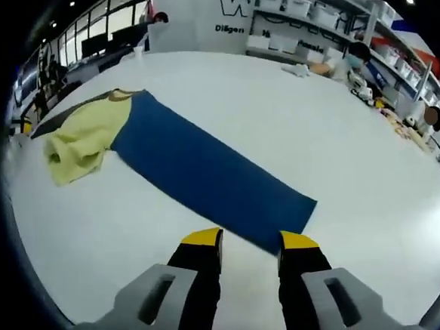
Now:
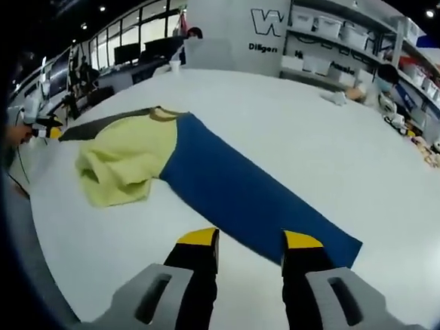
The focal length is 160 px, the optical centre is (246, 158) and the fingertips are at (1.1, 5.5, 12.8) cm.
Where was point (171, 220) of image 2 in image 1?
[127, 192]
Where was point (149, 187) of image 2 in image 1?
[101, 159]
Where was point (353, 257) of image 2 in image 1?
[308, 219]
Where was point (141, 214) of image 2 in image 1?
[97, 187]
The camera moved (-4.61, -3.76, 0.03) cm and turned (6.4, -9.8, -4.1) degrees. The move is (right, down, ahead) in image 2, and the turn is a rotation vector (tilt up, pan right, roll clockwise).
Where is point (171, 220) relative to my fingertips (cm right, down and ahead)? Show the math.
Same point in image 1: (127, 192)
Lens distortion: too large to triangulate
Depth by eye ≈ 17.8 cm
Right of the camera ≈ -9.6 cm
Down from the camera ≈ 8.1 cm
Offset = (right, down, depth) - fingertips = (-9.6, 8.1, 17.8) - (1.1, 5.5, 12.8) = (-10.7, 2.6, 5.0) cm
Between the fingers? no
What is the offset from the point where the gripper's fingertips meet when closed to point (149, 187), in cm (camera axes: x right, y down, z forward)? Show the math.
Same point in image 1: (101, 159)
Lens distortion: too large to triangulate
Depth by eye ≈ 20.9 cm
Right of the camera ≈ -14.9 cm
Down from the camera ≈ 4.6 cm
Offset = (right, down, depth) - fingertips = (-14.9, 4.6, 20.9) - (1.1, 5.5, 12.8) = (-16.0, -0.9, 8.1) cm
Between the fingers? no
